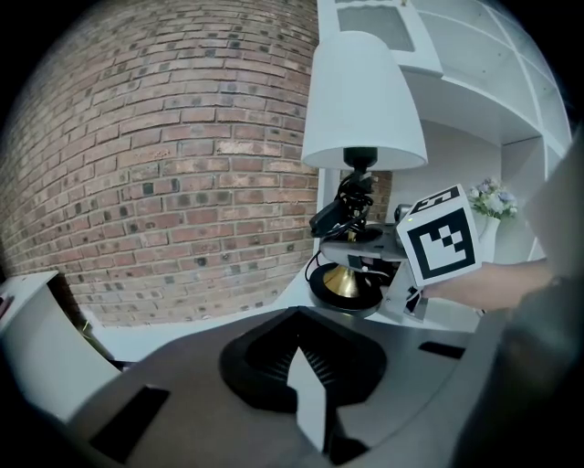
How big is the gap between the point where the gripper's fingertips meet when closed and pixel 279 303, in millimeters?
135

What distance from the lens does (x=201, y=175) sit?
38.3 centimetres

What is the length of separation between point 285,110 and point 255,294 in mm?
815

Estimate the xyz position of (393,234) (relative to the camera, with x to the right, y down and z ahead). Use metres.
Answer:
(0.123, -0.004, 0.150)

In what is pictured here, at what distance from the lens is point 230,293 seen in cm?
57.1

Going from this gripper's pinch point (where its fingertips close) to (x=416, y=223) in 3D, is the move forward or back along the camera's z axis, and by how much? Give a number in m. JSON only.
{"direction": "back", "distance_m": 0.021}

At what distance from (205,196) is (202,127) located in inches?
9.28

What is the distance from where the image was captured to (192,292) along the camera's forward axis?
19.06 inches

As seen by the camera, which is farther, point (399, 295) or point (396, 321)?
point (396, 321)

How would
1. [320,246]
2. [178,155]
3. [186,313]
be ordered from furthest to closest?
[186,313]
[178,155]
[320,246]

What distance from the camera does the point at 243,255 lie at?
54.3 centimetres

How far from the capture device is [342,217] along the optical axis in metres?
0.18

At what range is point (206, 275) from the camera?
1.627 feet

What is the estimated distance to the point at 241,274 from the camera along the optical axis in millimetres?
566

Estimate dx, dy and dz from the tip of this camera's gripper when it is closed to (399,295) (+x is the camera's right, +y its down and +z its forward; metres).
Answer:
(0.109, 0.012, 0.016)

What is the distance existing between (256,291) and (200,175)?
0.54 m

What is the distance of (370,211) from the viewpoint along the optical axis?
820mm

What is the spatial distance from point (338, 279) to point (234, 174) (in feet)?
1.50

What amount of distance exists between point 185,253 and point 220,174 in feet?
1.04

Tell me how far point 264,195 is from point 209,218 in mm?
218

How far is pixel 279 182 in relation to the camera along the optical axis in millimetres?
512

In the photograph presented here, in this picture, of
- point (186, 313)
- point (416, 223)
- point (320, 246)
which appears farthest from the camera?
point (186, 313)

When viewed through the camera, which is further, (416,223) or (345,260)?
(345,260)

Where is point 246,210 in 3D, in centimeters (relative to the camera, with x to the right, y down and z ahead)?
(-17.8, -9.9, 49.4)

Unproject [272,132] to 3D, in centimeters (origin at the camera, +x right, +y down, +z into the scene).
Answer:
(-8.2, -38.7, 43.2)

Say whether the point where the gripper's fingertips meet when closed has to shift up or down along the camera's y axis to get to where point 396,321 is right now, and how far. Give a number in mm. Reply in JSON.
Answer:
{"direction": "down", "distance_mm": 84}

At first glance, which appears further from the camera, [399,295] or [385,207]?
[385,207]
